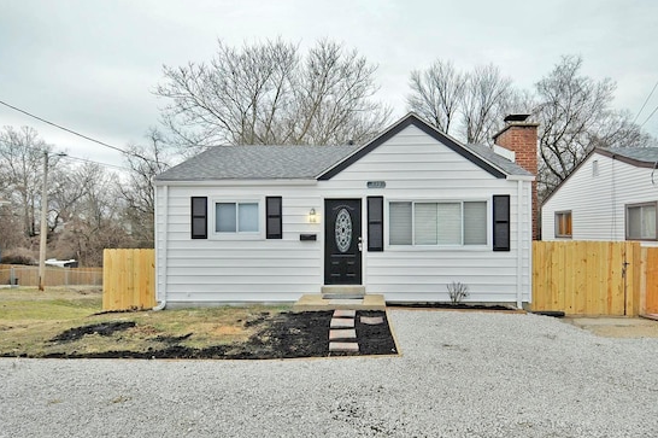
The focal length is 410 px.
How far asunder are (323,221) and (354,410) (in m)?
5.62

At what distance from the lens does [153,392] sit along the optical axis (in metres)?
4.30

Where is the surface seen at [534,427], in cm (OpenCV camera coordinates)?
(174, 177, 342)

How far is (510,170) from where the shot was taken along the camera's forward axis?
8786 mm

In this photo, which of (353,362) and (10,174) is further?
(10,174)

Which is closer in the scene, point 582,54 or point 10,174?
point 582,54

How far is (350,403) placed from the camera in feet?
12.9

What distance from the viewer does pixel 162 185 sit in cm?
934

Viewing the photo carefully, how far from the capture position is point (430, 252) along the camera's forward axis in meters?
8.83

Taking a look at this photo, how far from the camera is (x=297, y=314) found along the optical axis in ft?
25.8

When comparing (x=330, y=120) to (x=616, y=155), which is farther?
(x=330, y=120)

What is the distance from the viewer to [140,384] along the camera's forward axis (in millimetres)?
4550

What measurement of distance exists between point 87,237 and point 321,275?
27864 mm

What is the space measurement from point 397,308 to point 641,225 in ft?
22.1

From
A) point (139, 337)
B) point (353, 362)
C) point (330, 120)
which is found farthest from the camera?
point (330, 120)

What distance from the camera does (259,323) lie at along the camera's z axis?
725cm

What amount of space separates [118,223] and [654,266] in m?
31.2

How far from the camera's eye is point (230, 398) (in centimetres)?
410

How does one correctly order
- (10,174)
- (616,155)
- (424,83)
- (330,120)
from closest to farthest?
1. (616,155)
2. (330,120)
3. (424,83)
4. (10,174)

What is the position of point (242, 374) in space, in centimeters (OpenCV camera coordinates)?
(-98, 178, 479)

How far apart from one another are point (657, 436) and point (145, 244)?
25.3 meters

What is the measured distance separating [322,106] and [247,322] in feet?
58.7

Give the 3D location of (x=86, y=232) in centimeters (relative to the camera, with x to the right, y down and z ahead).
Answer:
(-1775, 96, 3117)
